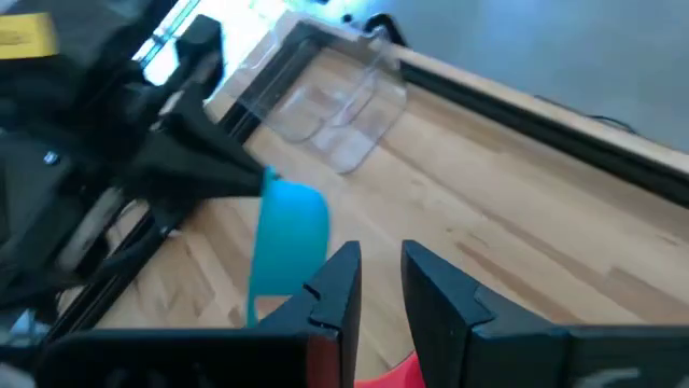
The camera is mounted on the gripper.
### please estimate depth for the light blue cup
18.7 cm

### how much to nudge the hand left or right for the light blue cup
4.2 cm left

